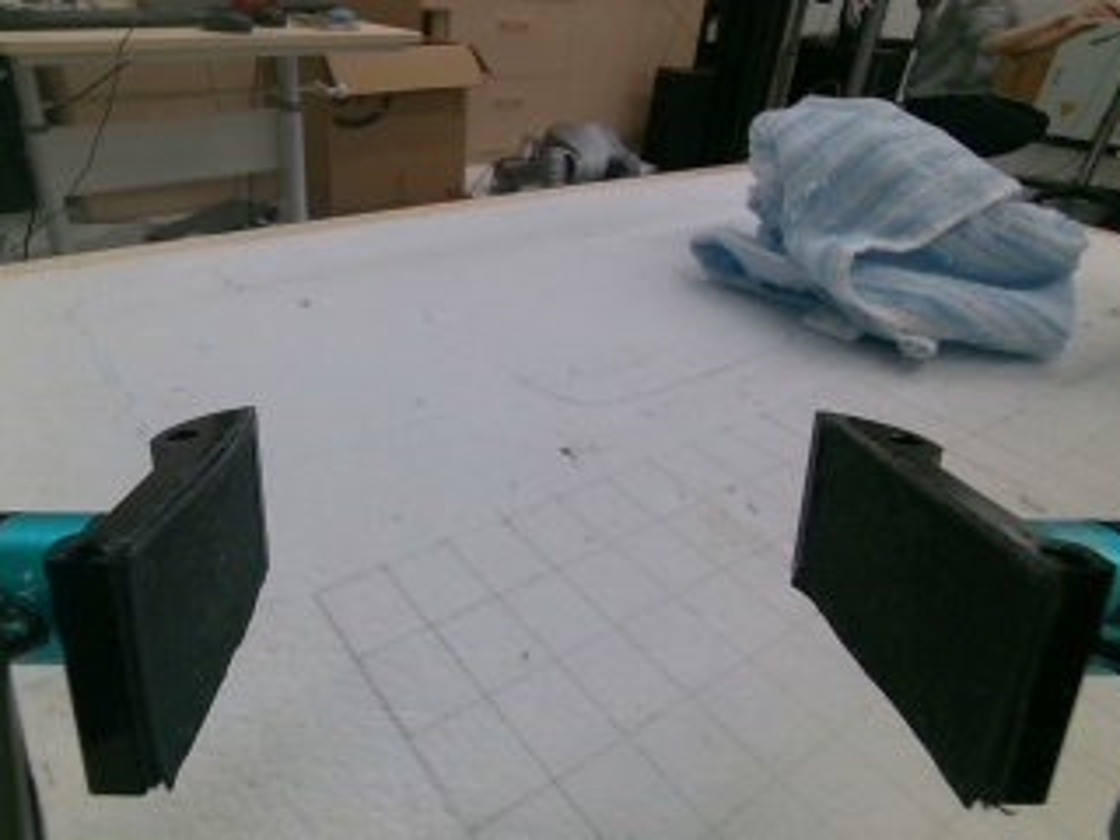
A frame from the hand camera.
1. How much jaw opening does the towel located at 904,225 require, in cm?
10.4
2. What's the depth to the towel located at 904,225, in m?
0.326
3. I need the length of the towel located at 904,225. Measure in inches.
6.1
